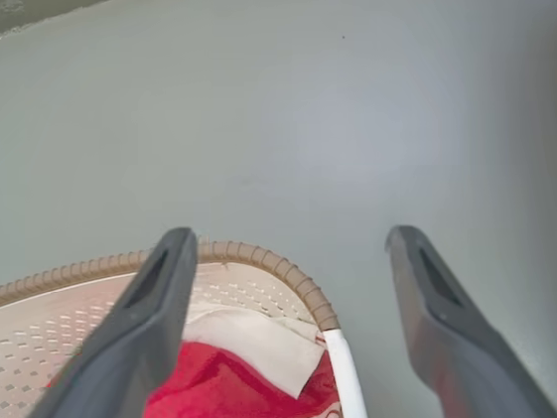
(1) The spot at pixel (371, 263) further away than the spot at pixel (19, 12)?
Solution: No
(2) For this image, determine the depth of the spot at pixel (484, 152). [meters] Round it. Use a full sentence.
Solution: From where the picture was taken, the spot at pixel (484, 152) is about 0.38 m away.
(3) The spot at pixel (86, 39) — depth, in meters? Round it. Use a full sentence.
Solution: The distance from the camera to the spot at pixel (86, 39) comes out to 0.55 m.
